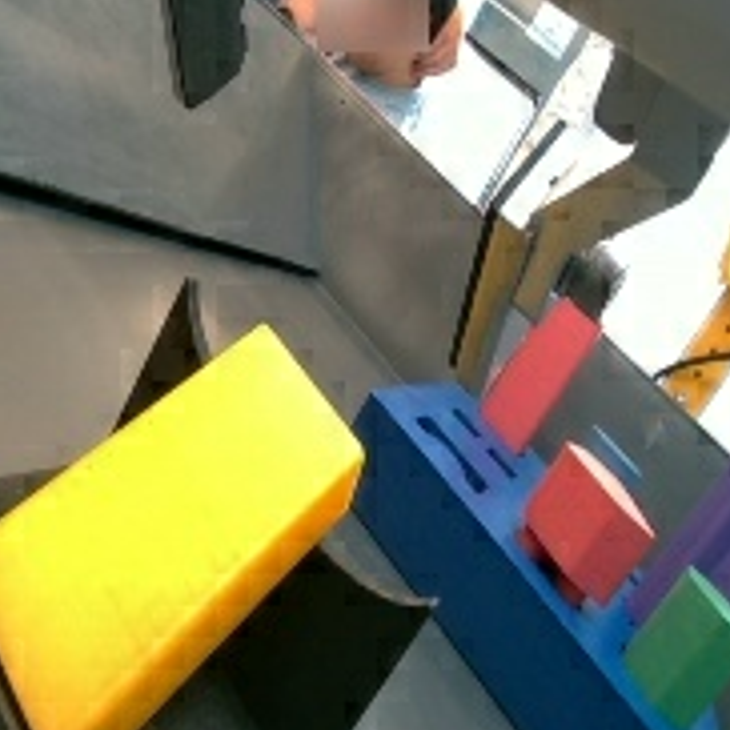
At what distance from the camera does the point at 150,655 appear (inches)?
5.7 inches
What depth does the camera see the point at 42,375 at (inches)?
10.2 inches
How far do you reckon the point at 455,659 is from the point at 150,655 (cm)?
23.3 centimetres
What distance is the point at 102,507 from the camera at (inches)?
6.2 inches
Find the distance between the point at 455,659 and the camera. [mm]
346 millimetres
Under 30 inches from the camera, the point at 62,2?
yes
